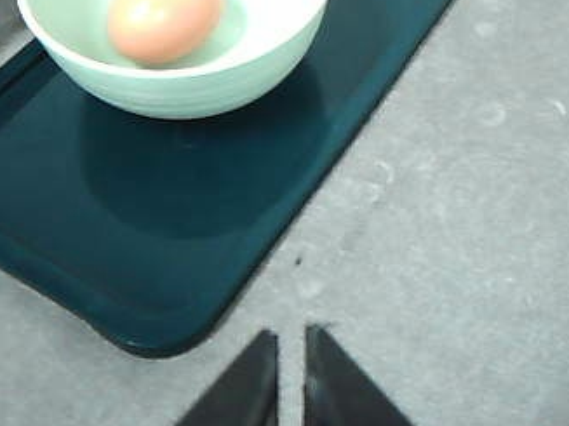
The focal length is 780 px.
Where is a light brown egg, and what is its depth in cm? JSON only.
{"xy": [164, 11], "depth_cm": 35.1}
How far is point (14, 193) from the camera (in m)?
0.337
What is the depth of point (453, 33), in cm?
39.6
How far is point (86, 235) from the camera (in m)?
0.323
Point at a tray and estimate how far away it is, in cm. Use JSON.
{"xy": [129, 218], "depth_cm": 32.8}
